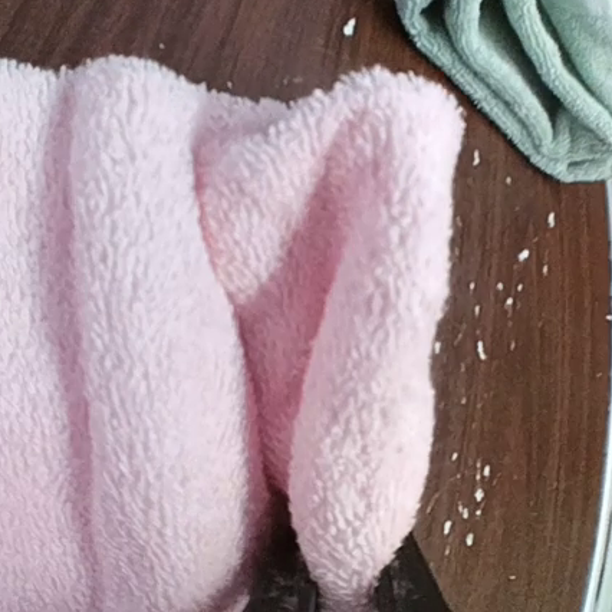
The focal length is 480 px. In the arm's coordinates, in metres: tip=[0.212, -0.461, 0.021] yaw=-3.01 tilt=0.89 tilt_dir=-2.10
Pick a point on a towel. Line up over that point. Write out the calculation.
Towel: at (550, 51)
Where the gripper would land: (307, 518)
Offset right in the image ≈ 0.077 m
Offset up in the image ≈ 0.150 m
Image right, in the arm's axes = (cos(yaw), sin(yaw)) = (cos(-3.01), sin(-3.01)) = (-0.991, -0.131)
Image up, in the arm's axes = (-sin(yaw), cos(yaw)) = (0.131, -0.991)
Move = offset right · image right + offset up · image up = 0.077 · (-0.991, -0.131) + 0.150 · (0.131, -0.991) = (-0.057, -0.159) m
Goal = tip + move = (0.212, -0.461) + (-0.057, -0.159) = (0.155, -0.620) m
Distance to move = √((-0.057)² + (-0.159)²) = 0.169 m
Lined up before the move (within 0.02 m)? 0.169 ≥ 0.02, so no
